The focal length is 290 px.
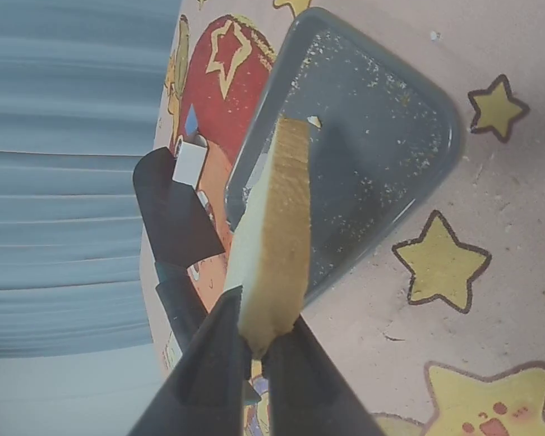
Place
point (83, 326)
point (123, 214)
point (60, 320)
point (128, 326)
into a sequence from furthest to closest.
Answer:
point (128, 326) → point (83, 326) → point (60, 320) → point (123, 214)

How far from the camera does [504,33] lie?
6.4 cm

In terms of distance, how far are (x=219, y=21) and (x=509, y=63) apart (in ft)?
0.839

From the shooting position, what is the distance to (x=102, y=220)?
1.360 m

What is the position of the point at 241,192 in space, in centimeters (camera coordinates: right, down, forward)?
(-2.3, -1.8, 21.5)

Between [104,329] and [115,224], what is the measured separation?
1702 mm

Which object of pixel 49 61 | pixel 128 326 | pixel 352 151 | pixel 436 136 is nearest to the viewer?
pixel 436 136

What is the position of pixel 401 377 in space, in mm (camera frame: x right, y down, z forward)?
(56, 73, 121)

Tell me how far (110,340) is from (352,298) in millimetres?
3476

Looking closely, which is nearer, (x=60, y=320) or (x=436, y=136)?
(x=436, y=136)

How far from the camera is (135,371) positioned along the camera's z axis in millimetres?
3218

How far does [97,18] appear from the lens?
0.632m

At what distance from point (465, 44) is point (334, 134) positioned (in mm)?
69

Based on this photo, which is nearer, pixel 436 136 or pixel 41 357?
pixel 436 136

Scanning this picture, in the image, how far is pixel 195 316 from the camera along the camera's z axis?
0.672ft

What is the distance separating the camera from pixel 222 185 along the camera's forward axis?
255mm

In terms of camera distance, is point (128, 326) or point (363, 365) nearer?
point (363, 365)

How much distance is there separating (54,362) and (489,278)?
13.105ft

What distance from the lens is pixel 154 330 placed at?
2.458 feet

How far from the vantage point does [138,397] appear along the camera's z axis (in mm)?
3147

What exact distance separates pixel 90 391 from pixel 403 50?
4.044 meters

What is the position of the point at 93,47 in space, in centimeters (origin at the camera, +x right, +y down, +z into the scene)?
(-56.2, -50.2, 70.2)

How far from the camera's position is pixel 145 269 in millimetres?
762
